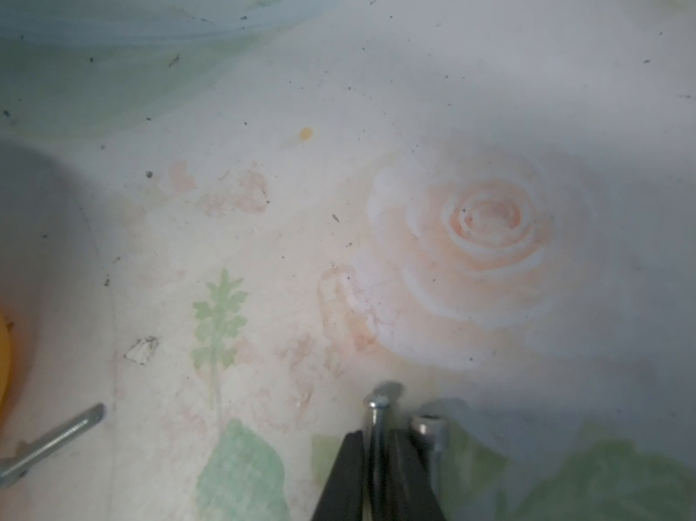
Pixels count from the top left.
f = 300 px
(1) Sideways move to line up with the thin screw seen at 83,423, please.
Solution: 10.5 cm left
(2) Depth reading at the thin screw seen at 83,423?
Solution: 10.8 cm
